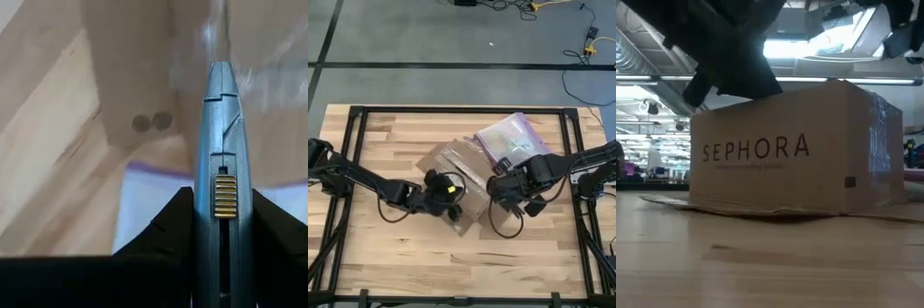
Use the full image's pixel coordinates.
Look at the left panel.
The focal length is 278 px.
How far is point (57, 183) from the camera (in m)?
0.286
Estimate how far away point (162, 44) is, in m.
0.259
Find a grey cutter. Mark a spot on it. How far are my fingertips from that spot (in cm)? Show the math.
Where the fingertips would meet: pixel (219, 202), depth: about 10.9 cm
Grey cutter: pixel (218, 128), depth: about 8.8 cm
Ahead = object depth - fingertip depth = 8.8 - 10.9 = -2.1 cm
Right of the fingertips: about -0.2 cm
Down from the fingertips: about -2.7 cm
Straight-line distance = sqrt(ahead^2 + right^2 + down^2) = sqrt((-2.1)^2 + (-0.2)^2 + (-2.7)^2) = 3.4 cm
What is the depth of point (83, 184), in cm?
29.3
